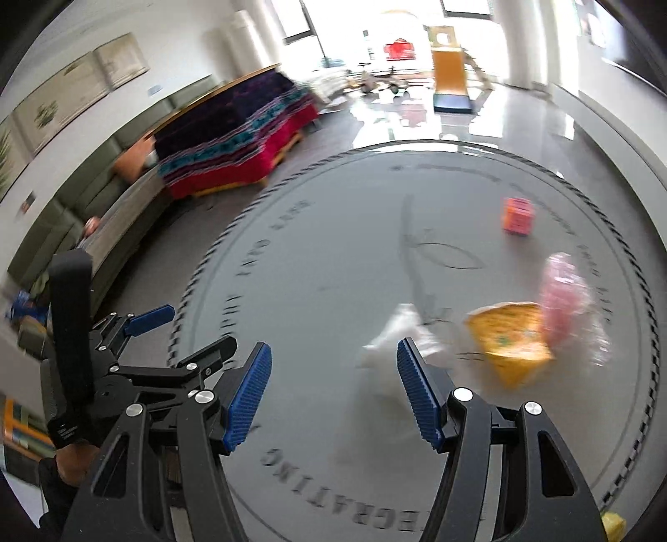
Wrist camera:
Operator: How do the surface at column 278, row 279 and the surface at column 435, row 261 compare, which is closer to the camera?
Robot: the surface at column 435, row 261
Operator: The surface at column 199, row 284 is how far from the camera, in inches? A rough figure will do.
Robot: ~16in
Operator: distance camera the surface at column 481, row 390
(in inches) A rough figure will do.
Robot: ~8in
